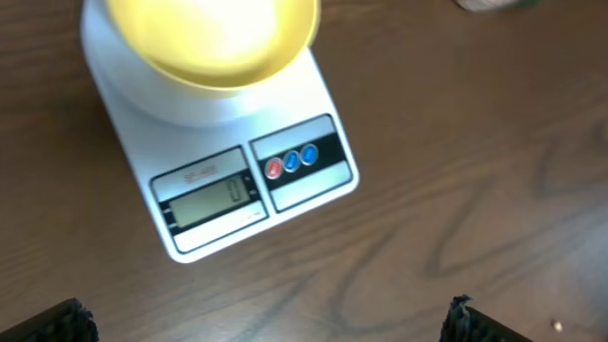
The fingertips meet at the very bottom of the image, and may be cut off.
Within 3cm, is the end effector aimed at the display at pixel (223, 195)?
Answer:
No.
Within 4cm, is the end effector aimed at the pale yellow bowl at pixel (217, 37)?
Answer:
No.
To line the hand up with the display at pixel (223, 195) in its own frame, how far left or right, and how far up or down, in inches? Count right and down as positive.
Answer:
-1.3, 1.6
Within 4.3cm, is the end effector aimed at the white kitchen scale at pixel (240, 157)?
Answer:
Yes.
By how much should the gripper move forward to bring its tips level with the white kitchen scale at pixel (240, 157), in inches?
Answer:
6.9
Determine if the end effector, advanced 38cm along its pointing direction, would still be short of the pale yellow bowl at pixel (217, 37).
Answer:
No.
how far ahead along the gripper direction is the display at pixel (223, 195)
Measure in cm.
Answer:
16.0
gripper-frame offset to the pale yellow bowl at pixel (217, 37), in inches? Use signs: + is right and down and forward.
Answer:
-1.4, -2.3, 7.6
